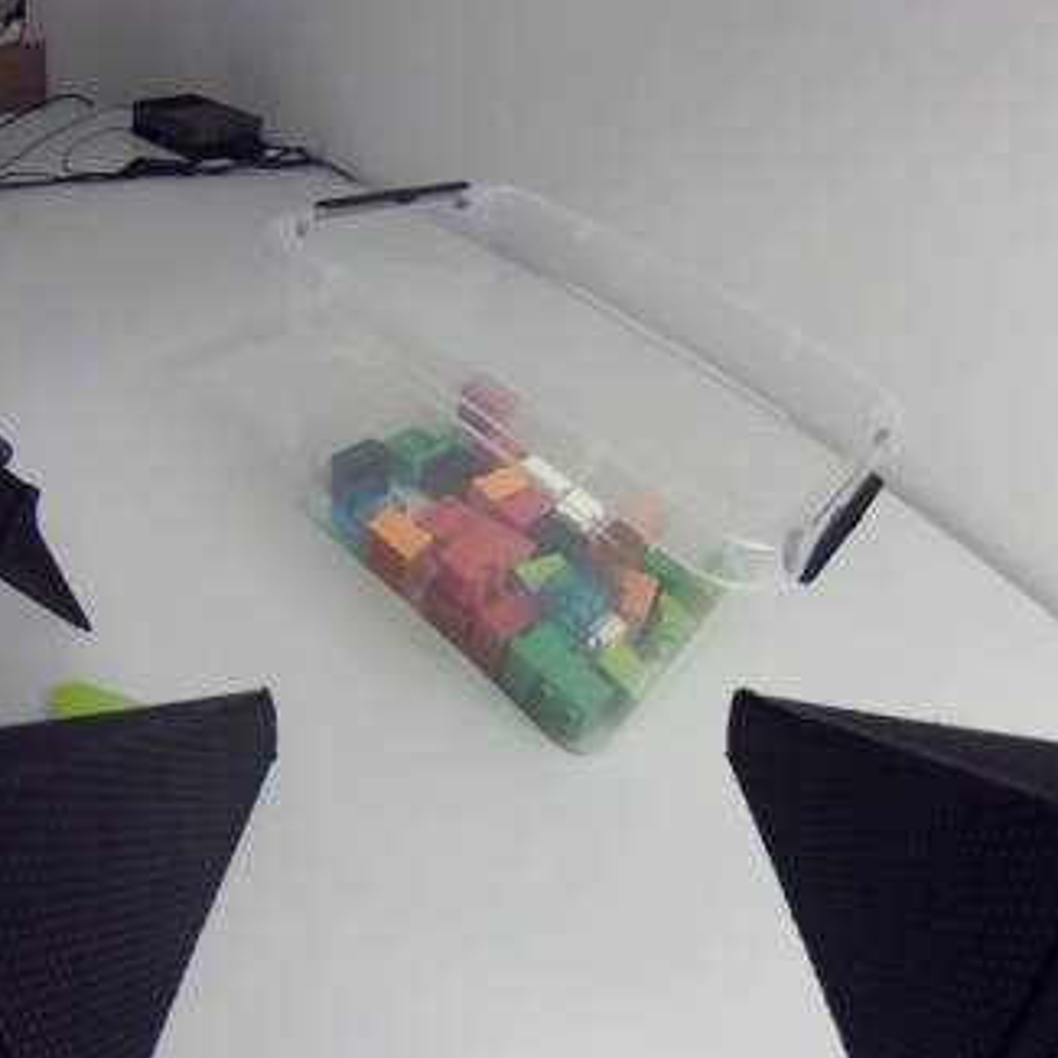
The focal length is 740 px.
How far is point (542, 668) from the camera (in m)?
0.34
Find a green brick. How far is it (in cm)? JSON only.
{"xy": [545, 642], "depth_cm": 32.6}
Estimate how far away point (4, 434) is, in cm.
42.7
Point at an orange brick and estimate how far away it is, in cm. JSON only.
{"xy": [398, 542], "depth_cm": 37.7}
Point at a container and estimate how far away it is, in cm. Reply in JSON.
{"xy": [594, 447], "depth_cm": 23.6}
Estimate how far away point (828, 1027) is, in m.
0.26
